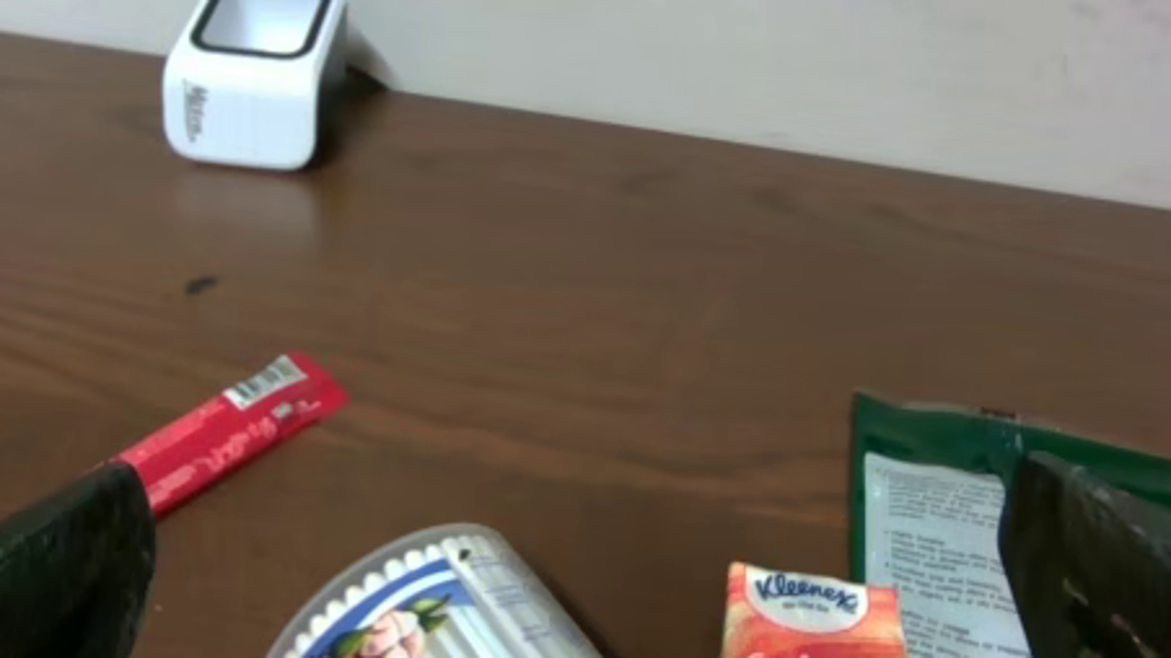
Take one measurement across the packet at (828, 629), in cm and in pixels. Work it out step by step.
Real span: about 4.9 cm
Edge pixels: (726, 629), (900, 629)
Apparent span = 900 - 726 = 174 px
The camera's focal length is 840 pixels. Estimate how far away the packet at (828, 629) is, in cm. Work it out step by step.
Depth = focal length * real span / apparent span = 840 * 4.9 / 174 = 23.7 cm
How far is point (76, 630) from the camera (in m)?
0.084
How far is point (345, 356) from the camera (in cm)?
36.9
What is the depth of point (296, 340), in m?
0.376
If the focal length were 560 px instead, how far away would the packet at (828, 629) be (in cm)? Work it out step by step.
Depth = focal length * real span / apparent span = 560 * 4.9 / 174 = 15.8 cm
